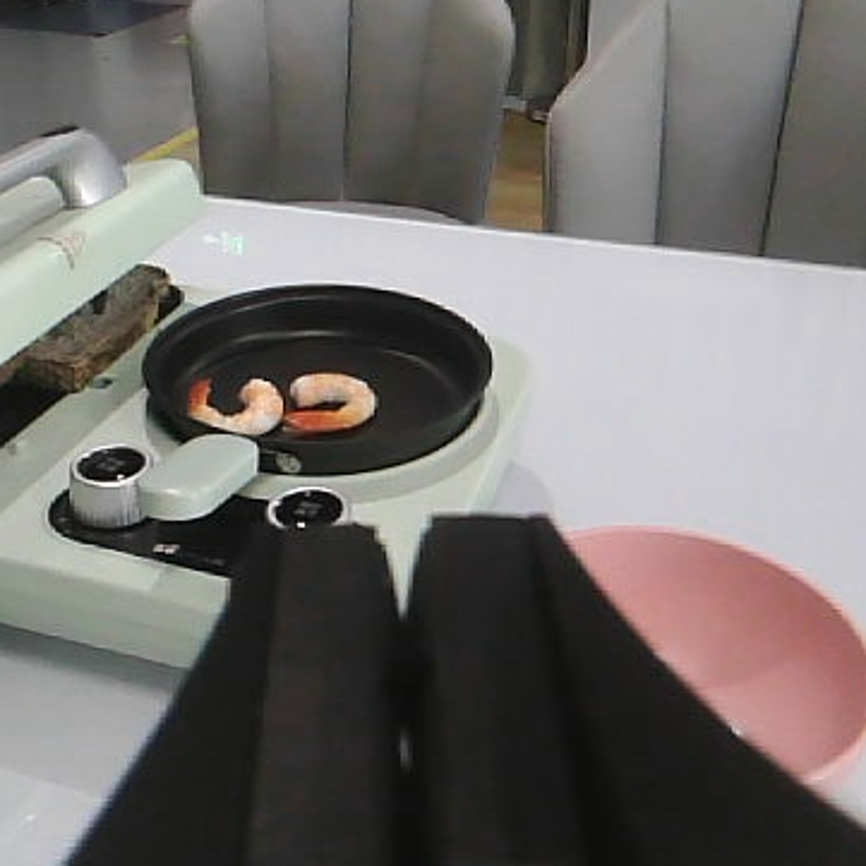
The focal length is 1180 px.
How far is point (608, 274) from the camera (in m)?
0.86
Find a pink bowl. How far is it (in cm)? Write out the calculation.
Pixel: (773, 656)
Endpoints: (646, 528), (863, 745)
Size in pixels = sqrt((863 - 646)^2 + (745 - 528)^2) = 307 px
True size ≈ 11.3 cm
Distance from the camera = focal length * true size / size in pixels = 1180 * 11.3 / 307 = 43.4 cm
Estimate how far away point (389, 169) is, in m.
1.87
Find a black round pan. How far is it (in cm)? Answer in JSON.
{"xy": [425, 363], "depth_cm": 59.6}
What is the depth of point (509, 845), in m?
0.07
